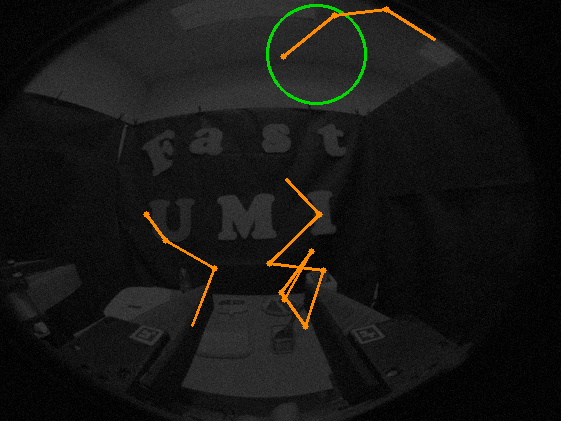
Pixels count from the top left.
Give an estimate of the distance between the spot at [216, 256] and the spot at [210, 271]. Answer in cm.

Roughly 11.6 cm

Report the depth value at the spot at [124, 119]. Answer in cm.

Roughly 89.8 cm

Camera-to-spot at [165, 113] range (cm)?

Roughly 120.3 cm

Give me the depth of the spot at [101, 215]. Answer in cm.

Roughly 76.3 cm

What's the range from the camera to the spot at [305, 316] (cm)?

Roughly 72.5 cm

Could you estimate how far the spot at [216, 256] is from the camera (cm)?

Roughly 106.5 cm

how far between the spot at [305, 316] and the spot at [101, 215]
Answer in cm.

Roughly 134.3 cm

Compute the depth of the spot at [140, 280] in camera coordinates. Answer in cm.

Roughly 93.3 cm

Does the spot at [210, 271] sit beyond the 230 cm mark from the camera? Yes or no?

No

